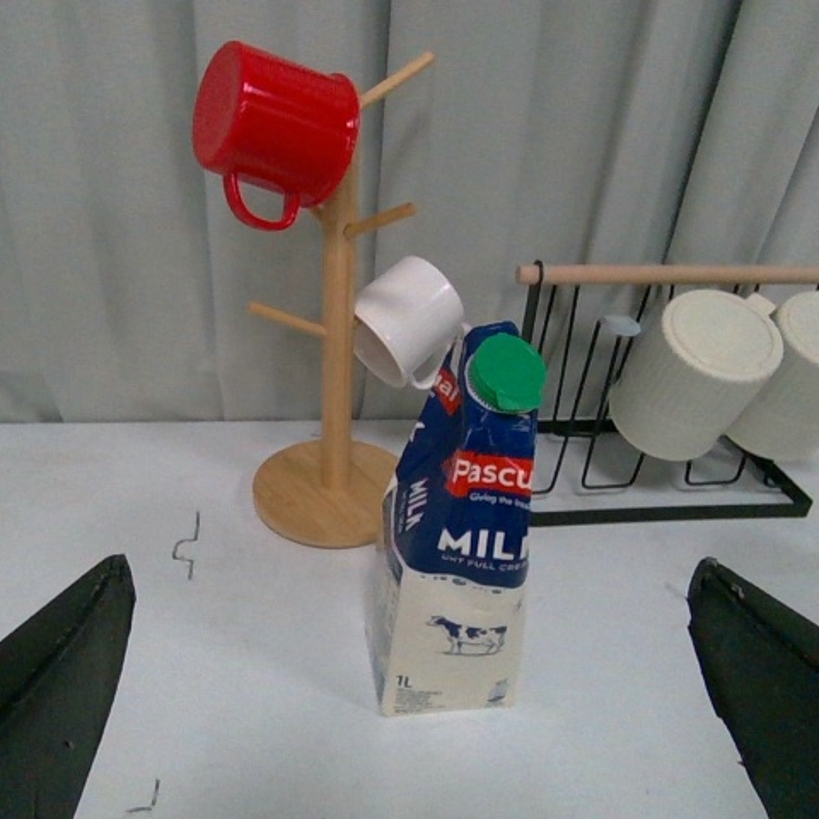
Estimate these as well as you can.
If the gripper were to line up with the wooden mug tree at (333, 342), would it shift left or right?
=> left
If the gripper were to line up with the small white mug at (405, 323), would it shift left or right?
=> right
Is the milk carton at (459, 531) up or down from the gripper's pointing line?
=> down
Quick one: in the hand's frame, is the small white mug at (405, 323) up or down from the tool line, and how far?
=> down by 102 millimeters
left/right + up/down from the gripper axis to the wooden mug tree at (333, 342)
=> left by 10 millimeters and down by 113 millimeters
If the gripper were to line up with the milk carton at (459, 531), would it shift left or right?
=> right
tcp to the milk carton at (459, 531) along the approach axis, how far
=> 149 millimeters
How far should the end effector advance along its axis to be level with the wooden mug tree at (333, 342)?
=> 341 millimeters
